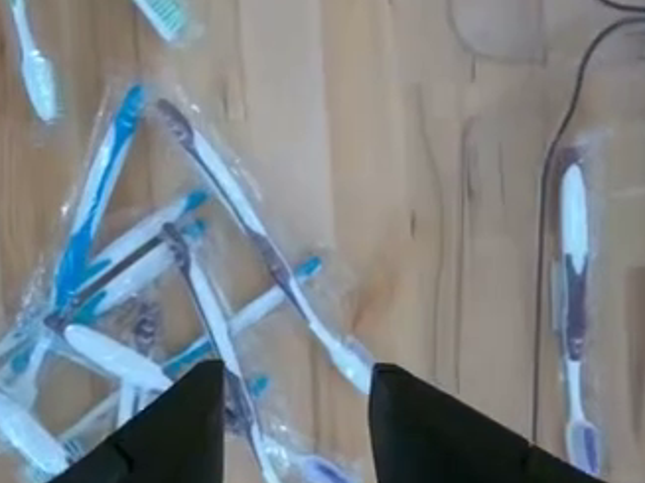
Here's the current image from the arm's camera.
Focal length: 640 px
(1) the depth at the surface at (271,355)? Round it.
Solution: Approximately 34 centimetres.
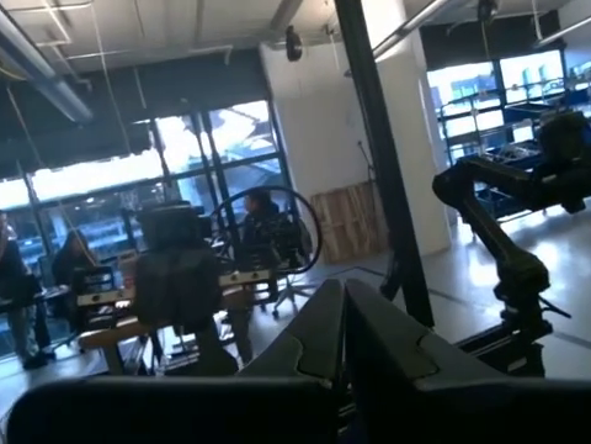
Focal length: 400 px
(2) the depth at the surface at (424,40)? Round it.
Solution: Approximately 481 centimetres.
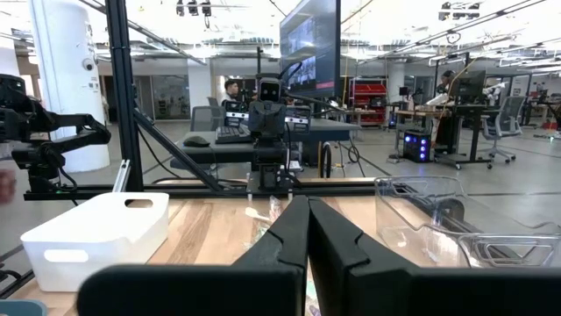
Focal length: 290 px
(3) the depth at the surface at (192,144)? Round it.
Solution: Approximately 115 centimetres.
